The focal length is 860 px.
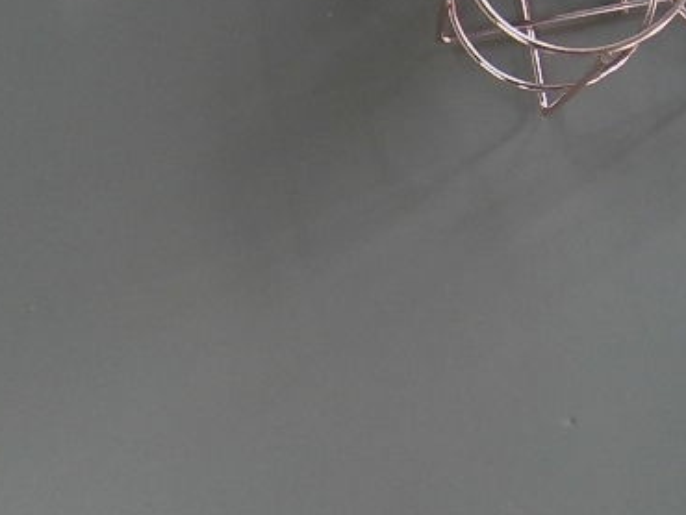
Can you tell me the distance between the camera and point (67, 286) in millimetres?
431

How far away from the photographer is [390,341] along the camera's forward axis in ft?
1.383

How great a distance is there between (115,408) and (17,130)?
0.146 meters

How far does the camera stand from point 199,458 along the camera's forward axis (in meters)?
0.426

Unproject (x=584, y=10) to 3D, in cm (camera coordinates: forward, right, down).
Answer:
(41.6, 11.5, -11.8)

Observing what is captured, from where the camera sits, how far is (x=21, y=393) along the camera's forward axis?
0.432m

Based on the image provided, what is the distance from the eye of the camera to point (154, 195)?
43.0 cm

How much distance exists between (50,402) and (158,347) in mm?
61

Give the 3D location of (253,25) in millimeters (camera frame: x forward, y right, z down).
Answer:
(428, -44, -113)

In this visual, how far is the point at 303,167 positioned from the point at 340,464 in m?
0.147

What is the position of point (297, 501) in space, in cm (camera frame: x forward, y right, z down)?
(42.3, -2.3, 12.1)

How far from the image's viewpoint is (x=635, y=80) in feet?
1.370

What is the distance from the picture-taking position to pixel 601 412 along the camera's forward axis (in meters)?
0.415

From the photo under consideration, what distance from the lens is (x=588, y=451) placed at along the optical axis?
415mm

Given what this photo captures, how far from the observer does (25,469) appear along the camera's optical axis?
0.431 metres

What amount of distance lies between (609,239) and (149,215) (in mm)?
225

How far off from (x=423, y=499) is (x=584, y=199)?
0.167 m

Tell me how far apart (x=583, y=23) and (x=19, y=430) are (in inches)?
13.45
